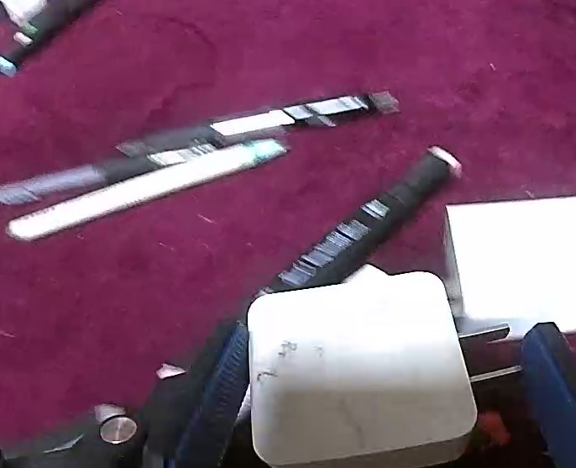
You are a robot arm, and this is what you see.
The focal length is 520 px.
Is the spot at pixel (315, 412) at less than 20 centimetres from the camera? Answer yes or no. yes
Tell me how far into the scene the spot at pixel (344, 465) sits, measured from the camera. 10.8 centimetres
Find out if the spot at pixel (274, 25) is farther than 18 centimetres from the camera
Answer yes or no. yes
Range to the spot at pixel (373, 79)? 28.0 centimetres
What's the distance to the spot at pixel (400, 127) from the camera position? 24.9 centimetres
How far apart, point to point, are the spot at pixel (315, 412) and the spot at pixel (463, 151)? 16.3 centimetres
